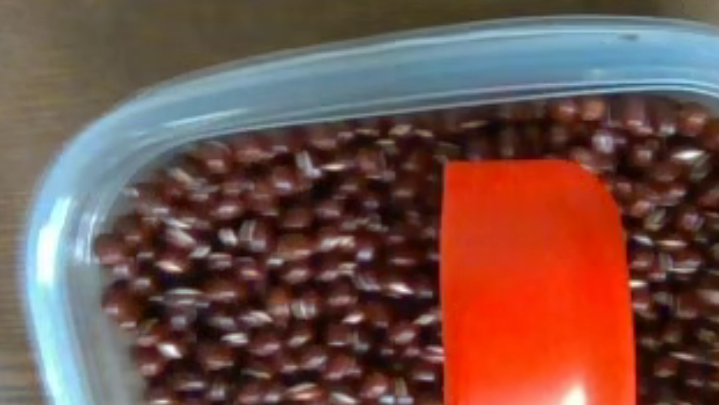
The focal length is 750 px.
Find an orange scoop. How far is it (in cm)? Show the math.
Location: (532, 264)
Endpoints: (444, 337), (632, 330)
Size in pixels = sqrt((632 - 444)^2 + (337 - 330)^2) = 188 px
Real size: about 2.8 cm
Distance from the camera = focal length * real size / size in pixels = 750 * 2.8 / 188 = 11.2 cm
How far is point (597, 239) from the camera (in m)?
0.115
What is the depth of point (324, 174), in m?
0.160
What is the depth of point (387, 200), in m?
0.163
